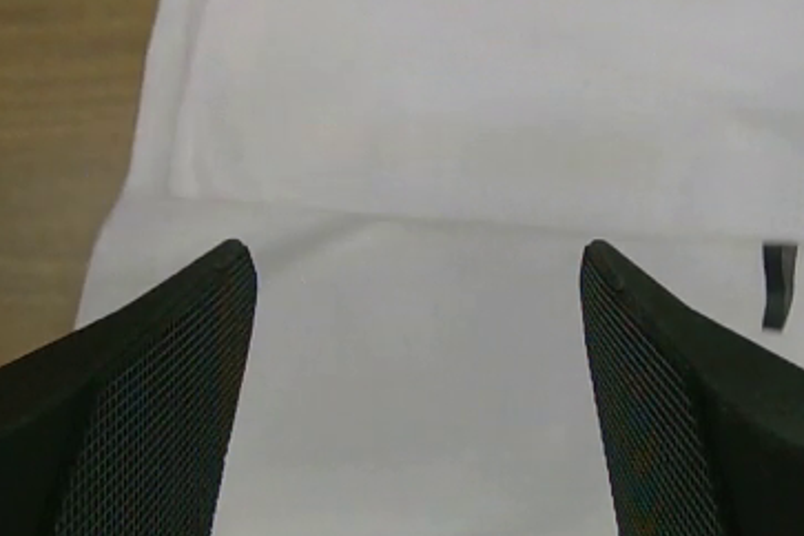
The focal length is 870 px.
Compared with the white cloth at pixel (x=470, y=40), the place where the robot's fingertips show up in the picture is lower.
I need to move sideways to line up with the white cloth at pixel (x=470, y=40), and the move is 1.3 centimetres to the right.
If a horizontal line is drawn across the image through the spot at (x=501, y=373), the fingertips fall above it.
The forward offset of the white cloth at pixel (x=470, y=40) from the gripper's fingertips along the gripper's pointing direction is 12.1 centimetres.
